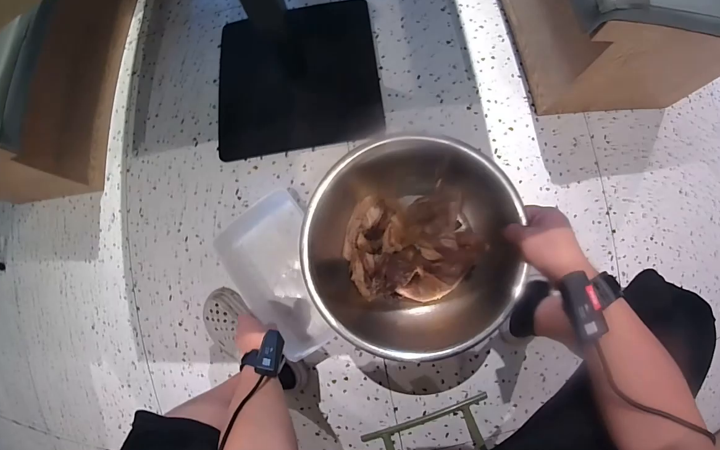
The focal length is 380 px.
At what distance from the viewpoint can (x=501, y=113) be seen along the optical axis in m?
0.805

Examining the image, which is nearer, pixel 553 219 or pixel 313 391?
pixel 553 219

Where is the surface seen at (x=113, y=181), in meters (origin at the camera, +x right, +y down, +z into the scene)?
(-0.656, -0.100, 0.847)

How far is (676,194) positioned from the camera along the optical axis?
75.2 cm

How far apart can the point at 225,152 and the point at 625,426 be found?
2.888ft

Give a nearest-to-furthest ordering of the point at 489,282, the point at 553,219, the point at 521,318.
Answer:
the point at 553,219 < the point at 489,282 < the point at 521,318

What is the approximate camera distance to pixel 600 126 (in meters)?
0.785

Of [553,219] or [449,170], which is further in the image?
[449,170]

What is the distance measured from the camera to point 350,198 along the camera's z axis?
22.23 inches

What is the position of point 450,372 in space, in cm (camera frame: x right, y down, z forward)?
(18.8, 32.3, 76.5)

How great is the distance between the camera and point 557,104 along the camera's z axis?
2.437ft

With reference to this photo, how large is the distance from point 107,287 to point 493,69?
1.121 metres

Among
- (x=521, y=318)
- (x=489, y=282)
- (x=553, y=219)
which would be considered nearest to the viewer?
(x=553, y=219)

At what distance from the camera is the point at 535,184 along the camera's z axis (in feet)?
2.583

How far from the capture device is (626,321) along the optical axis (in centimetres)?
30.1

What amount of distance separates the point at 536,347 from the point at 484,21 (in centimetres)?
80.6

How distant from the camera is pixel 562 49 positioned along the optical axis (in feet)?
2.125

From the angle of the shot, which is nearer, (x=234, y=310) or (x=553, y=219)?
(x=553, y=219)

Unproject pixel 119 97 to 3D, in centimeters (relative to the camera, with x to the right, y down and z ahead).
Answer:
(-68.6, -33.6, 86.7)

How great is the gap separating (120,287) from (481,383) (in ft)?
2.929

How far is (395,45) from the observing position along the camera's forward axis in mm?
834

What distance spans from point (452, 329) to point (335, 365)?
33.9cm

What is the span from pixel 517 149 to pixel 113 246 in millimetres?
1018
